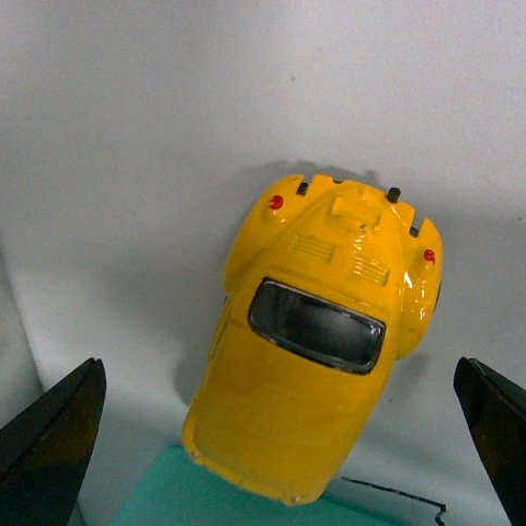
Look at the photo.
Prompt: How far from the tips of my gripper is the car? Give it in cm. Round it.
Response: approximately 2 cm

